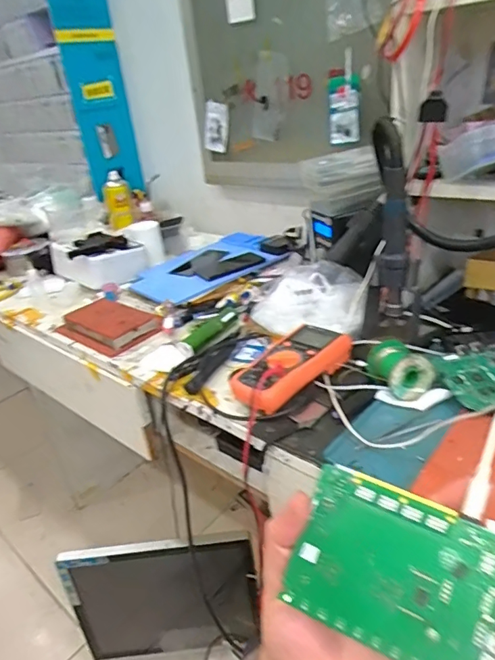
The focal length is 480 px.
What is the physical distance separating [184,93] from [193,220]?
0.680 meters

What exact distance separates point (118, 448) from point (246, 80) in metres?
1.259

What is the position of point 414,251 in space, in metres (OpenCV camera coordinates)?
(0.257, -0.121, 0.738)

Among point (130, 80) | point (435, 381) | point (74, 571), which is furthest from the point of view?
point (130, 80)

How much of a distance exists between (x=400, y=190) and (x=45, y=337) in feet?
2.439

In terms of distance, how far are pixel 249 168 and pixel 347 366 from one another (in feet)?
2.622

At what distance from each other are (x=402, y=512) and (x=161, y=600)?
39.95 inches

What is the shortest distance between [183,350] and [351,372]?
277 millimetres

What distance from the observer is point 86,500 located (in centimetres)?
155.5

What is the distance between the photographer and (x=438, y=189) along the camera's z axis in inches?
27.57

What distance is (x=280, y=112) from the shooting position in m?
1.168

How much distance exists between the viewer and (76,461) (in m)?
1.740

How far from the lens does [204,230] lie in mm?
1475

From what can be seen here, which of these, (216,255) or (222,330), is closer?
(222,330)

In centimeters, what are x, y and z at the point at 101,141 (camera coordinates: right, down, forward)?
(-47.7, -61.6, 157.4)

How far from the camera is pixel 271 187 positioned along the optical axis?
1.369 meters

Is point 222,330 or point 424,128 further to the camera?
point 222,330

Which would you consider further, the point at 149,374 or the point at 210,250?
the point at 210,250

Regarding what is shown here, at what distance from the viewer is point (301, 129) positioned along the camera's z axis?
3.891 feet

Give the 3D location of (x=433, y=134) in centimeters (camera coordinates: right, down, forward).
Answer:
(26.0, -27.2, 67.0)

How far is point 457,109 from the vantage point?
0.811m

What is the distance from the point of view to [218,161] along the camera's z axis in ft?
4.498

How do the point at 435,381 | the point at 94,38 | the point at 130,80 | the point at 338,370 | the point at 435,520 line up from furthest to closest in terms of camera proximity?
the point at 130,80
the point at 94,38
the point at 338,370
the point at 435,381
the point at 435,520
